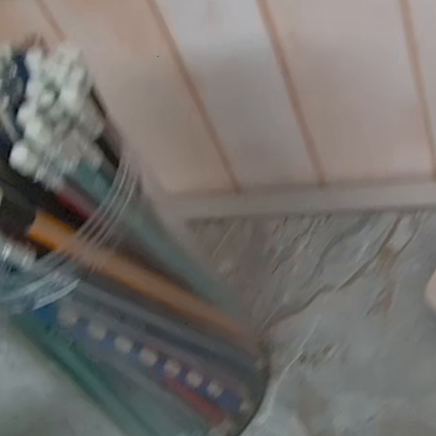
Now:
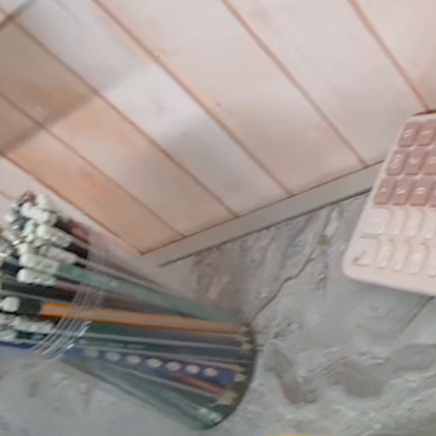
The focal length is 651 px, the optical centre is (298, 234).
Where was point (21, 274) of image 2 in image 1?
[15, 156]
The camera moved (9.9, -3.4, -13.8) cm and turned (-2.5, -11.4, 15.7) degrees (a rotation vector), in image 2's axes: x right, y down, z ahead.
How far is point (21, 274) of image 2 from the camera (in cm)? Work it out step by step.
In image 1: (15, 156)
Lens distortion: small, but non-square pixels can throw off triangulation
Depth by eye ≈ 37.1 cm
